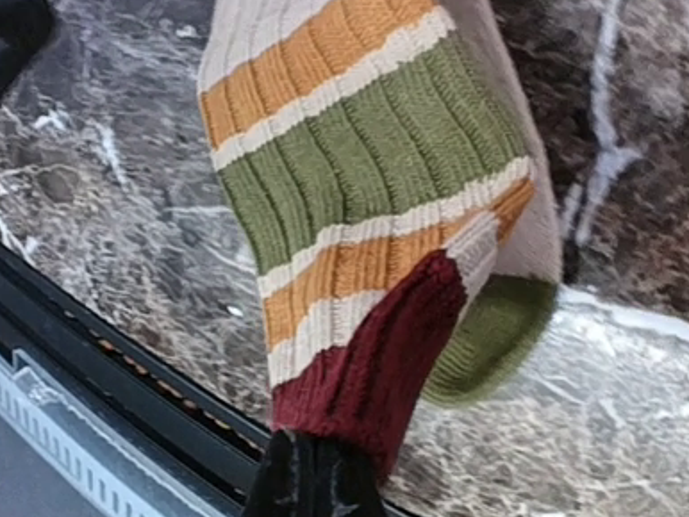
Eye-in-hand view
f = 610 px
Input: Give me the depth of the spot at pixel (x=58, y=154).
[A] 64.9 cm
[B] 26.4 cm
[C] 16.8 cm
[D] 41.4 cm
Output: [B] 26.4 cm
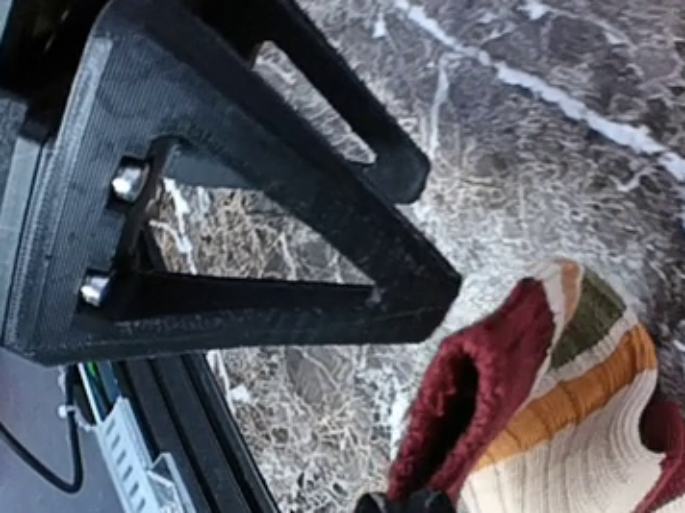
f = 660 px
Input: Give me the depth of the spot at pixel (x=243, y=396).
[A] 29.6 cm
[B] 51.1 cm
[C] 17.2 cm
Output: [A] 29.6 cm
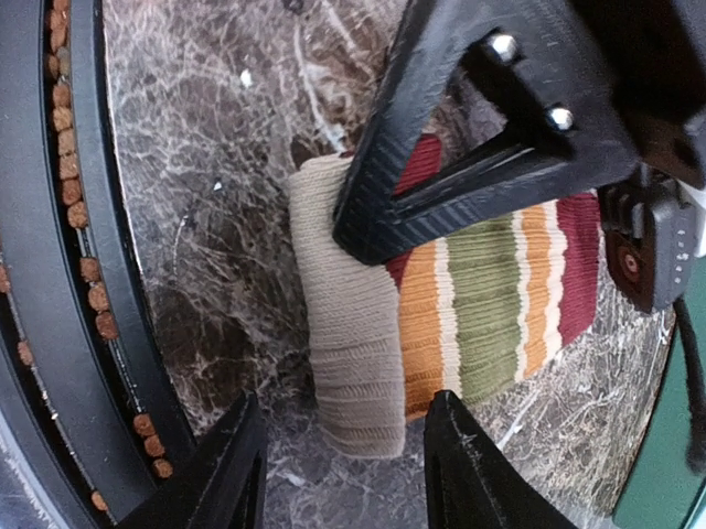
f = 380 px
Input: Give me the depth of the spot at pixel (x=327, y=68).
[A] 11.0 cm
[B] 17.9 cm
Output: [A] 11.0 cm
